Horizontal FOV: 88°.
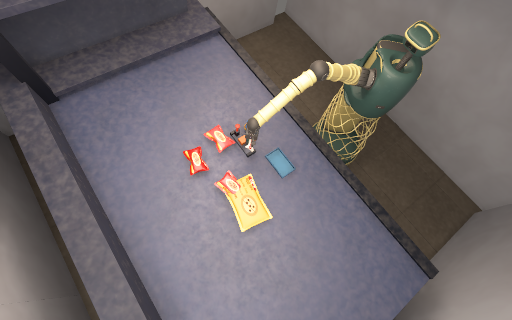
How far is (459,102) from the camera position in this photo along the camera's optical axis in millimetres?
2514

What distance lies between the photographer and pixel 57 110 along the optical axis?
190.9cm

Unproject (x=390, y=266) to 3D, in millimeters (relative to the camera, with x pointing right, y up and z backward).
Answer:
(883, -699, -1735)

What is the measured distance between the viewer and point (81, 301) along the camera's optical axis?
2.108 metres

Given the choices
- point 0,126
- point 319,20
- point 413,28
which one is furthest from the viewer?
point 319,20

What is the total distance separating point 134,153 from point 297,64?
2.424m

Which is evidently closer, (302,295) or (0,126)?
(302,295)

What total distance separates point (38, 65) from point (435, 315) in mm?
3354

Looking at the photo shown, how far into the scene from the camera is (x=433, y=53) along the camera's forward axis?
97.69 inches

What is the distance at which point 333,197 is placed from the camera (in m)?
1.884

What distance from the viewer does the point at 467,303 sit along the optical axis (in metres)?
1.721

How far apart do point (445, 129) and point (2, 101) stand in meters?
3.710

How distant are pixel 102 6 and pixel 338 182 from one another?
2.128 metres

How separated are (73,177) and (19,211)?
39.69 inches

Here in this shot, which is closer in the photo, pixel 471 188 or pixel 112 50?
pixel 112 50

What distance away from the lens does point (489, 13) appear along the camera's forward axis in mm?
2016

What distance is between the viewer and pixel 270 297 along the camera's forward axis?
5.180 feet

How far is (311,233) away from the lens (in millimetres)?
1762

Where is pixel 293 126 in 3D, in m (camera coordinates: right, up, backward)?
(0.296, 0.265, -2.088)

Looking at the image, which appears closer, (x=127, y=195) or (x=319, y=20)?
(x=127, y=195)

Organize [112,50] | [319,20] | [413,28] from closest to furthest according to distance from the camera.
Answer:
[413,28] → [112,50] → [319,20]

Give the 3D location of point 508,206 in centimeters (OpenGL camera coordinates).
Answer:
(237.6, -43.7, -248.7)

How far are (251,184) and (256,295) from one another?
685mm
